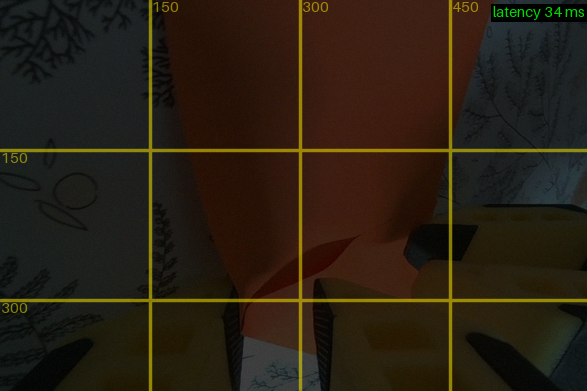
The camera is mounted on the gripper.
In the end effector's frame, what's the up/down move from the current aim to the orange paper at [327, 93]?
up 0.043 m
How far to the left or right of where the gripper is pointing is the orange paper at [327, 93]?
right 0.012 m
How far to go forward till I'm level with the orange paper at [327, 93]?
roughly 0.023 m
